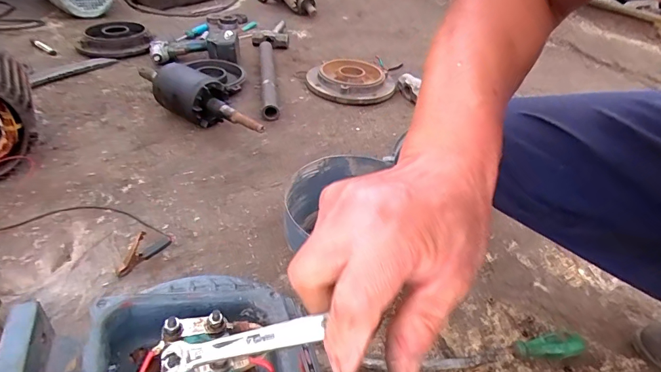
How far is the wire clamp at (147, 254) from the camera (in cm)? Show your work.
Endpoints: (116, 274), (172, 237)
Real size ~ 9.4 cm
Size in pixels = sqrt((172 - 116)**2 + (274 - 237)**2) = 67 px
Focal length ~ 400 px
Distance from the camera = focal length * real size / size in pixels = 400 * 9.4 / 67 = 56.1 cm
